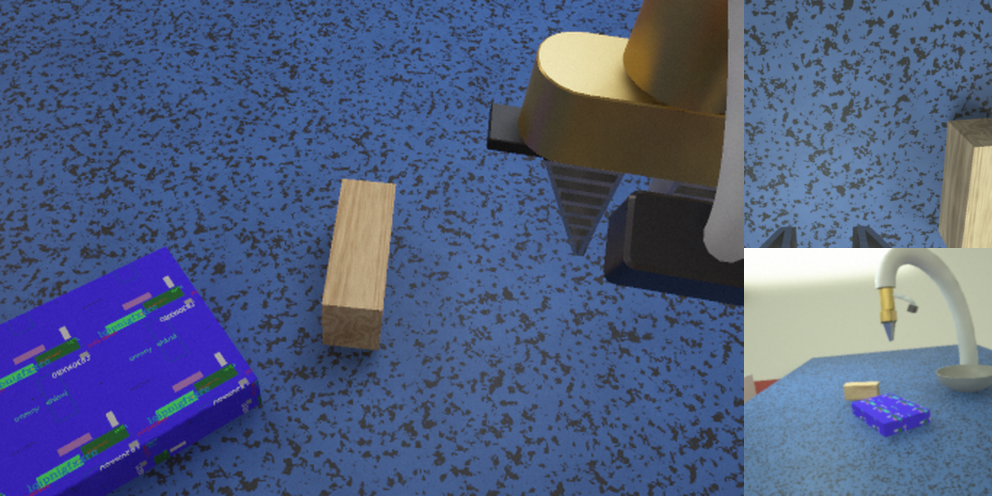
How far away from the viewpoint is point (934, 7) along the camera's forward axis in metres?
0.248

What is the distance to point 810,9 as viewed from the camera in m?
0.235

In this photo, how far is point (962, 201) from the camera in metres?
0.264

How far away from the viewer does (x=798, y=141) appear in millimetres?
269
